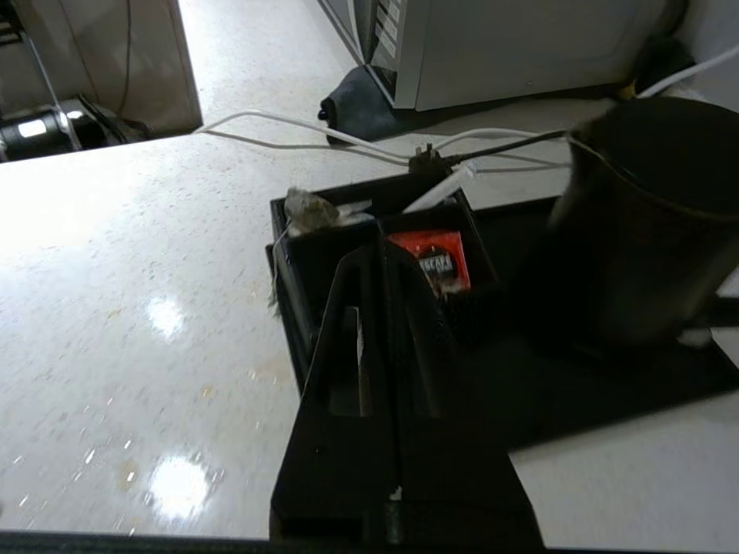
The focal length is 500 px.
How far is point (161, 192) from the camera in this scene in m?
0.521

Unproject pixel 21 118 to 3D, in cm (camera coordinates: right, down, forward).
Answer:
(-85.6, -39.0, 115.1)

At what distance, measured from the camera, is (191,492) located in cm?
33.3

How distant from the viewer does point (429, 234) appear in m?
0.432

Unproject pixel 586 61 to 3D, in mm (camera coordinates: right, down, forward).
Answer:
(265, -265, 620)

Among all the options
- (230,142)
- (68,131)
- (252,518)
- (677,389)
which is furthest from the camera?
(68,131)

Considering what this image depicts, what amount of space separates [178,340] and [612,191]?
0.342m

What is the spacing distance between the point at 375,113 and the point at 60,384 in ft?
1.425

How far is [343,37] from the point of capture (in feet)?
2.367

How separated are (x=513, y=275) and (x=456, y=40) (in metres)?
0.267

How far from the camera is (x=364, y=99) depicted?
593 millimetres

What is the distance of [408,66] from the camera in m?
0.549

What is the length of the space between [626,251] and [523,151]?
307 mm

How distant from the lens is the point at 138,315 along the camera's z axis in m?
0.420

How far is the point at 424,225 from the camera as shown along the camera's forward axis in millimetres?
429

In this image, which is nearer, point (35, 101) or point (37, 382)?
point (37, 382)

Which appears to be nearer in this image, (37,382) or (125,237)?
(37,382)

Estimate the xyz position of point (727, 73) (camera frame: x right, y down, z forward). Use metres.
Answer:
(0.406, -0.231, 0.583)

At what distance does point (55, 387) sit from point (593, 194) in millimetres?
422

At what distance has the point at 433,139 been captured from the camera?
60.2cm

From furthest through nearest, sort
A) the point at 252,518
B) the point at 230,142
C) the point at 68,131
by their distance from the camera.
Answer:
the point at 68,131, the point at 230,142, the point at 252,518

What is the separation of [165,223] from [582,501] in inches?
17.24

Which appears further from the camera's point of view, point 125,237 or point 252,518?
point 125,237
